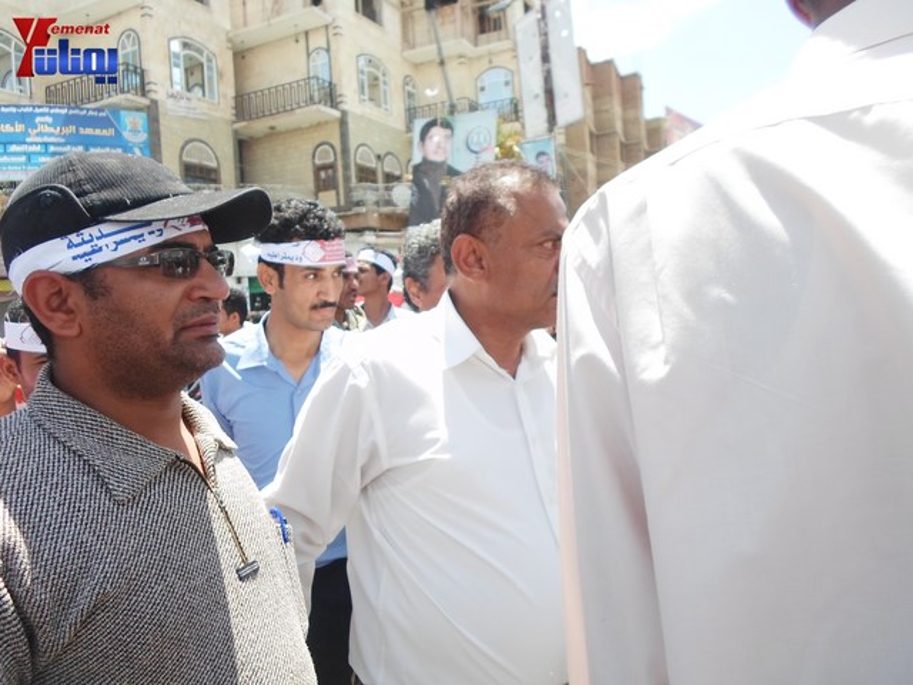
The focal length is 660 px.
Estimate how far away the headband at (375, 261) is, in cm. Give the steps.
Endpoints: (358, 252), (396, 268)
Real size ≈ 19.6 cm
Size in pixels = sqrt((396 - 358)^2 + (268 - 252)^2) = 41 px
Distance = focal length * real size / size in pixels = 660 * 19.6 / 41 = 315.5 cm
